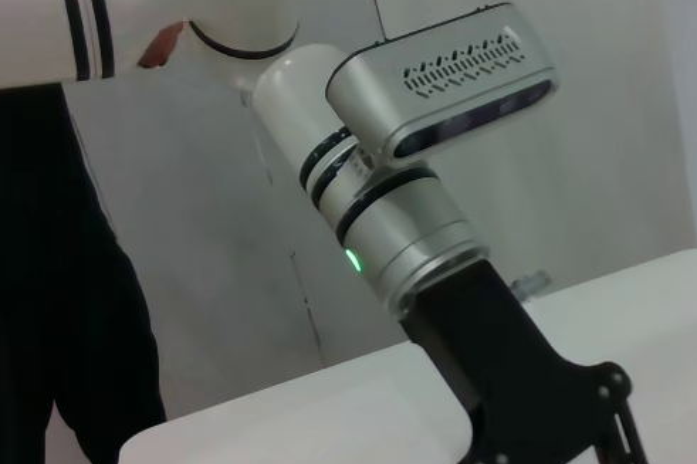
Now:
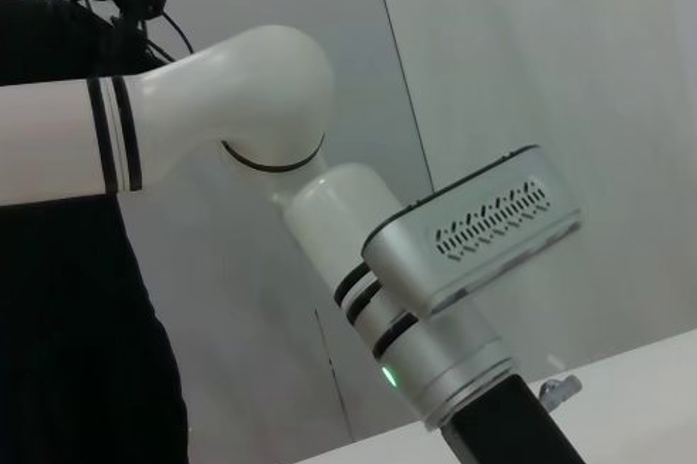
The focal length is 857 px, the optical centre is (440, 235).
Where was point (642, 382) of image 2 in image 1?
[613, 306]
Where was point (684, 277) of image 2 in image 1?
[656, 208]
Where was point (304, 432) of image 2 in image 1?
[278, 368]
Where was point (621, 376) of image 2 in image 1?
[592, 301]
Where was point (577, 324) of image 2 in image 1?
[549, 258]
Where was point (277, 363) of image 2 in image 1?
[250, 301]
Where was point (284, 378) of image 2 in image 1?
[258, 315]
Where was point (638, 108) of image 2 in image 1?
[613, 38]
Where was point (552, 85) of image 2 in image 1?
[527, 16]
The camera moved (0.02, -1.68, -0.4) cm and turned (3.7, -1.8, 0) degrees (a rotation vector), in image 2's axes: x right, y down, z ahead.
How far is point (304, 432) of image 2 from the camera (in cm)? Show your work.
Same point in image 1: (278, 368)
Lens distortion: small
Without the rotation = (278, 368) rotated by (-3.7, 1.8, 0) degrees = (304, 424)
Parallax in y = 424 − 432 = -8 px, too small to triangulate
Depth by eye ≈ 210.9 cm
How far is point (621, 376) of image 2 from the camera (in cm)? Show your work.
Same point in image 1: (592, 301)
Lens distortion: small
Without the rotation = (592, 301) rotated by (-3.7, 1.8, 0) degrees = (621, 358)
Parallax in y = 358 − 376 = -18 px
Pixels from centre = 358 − 235 = 123 px
Depth = (focal length × move down − pixels from centre × move ahead) / parallax = (857 × (-1.68) − 123 × (-0.4)) / (-18) = (-1439.76 − (-49.2)) / (-18) = -1390.56 / (-18) = 77.3 cm
